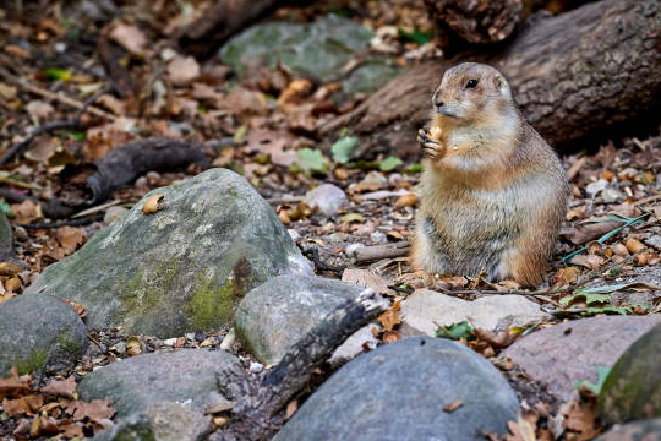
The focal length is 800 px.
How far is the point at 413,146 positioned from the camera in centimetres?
805

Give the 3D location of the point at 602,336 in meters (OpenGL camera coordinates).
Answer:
(1.37, -0.58, -4.01)

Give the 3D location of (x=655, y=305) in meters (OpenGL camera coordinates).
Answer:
(1.95, -0.51, -4.77)

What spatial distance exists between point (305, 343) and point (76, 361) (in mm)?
1514

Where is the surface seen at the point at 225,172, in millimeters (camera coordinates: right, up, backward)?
(-721, 333, -5520)

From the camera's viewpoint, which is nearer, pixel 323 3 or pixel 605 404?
pixel 605 404

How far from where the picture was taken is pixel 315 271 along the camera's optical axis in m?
5.72

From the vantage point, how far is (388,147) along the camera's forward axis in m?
8.11

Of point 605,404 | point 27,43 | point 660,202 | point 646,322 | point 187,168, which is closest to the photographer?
point 605,404

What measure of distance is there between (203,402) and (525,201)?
2.69 m

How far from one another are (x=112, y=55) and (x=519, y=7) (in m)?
5.10

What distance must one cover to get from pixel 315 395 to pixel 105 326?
1.73 m

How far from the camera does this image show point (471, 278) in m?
5.74

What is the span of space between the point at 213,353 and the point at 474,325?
1488mm

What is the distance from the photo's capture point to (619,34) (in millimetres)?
7112

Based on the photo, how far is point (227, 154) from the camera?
839 centimetres

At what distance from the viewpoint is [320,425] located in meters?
3.61

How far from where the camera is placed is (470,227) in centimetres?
567

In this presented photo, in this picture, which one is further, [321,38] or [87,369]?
[321,38]

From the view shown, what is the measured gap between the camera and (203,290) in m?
4.93

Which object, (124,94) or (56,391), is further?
(124,94)

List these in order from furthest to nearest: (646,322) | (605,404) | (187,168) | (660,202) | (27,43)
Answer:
(27,43), (187,168), (660,202), (646,322), (605,404)

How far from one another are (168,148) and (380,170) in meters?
2.11
